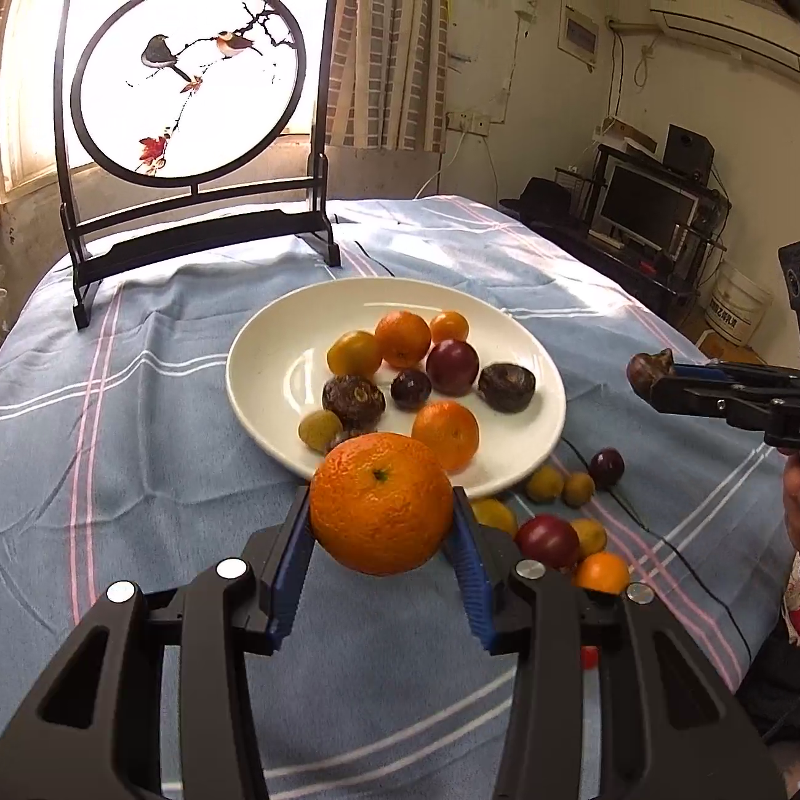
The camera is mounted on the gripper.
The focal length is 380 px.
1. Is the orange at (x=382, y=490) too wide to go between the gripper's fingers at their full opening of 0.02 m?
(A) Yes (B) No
(A)
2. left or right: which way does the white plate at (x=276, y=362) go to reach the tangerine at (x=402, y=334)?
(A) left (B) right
(B)
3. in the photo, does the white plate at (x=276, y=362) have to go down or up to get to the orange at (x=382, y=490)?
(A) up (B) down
(B)
